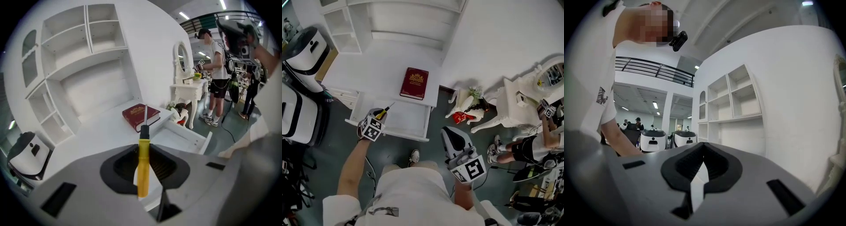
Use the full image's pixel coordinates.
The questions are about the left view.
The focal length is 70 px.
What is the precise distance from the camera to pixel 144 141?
101 mm

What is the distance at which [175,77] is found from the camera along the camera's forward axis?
3.403 ft

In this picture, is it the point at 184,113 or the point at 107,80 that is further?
the point at 184,113

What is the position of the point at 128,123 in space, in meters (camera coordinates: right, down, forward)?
(-0.083, 0.067, 0.398)

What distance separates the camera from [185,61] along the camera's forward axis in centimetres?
110.7

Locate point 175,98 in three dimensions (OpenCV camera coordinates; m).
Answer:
(0.622, -0.261, 1.128)

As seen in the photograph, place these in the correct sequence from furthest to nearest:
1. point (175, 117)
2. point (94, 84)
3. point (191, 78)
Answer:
point (191, 78) > point (175, 117) > point (94, 84)

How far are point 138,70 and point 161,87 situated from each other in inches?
18.55

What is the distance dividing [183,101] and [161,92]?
457mm

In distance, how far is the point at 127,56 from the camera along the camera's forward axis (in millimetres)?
482

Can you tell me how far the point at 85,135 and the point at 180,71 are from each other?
159.0 centimetres

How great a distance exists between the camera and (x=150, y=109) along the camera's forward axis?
0.385 m

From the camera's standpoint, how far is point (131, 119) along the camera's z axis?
348 mm

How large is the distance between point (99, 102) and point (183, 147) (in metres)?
0.858

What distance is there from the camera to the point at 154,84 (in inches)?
37.10

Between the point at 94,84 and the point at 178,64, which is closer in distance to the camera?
the point at 94,84

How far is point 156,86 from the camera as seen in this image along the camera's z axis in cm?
97.4
